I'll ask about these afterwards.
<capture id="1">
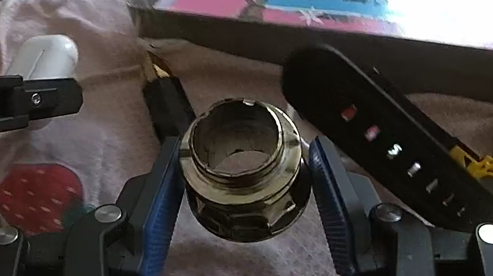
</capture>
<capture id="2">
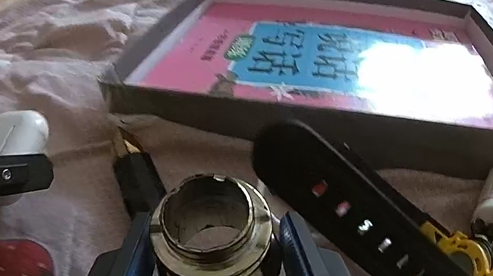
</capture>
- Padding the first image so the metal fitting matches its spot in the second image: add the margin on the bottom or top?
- top
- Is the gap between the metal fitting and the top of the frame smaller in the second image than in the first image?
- no
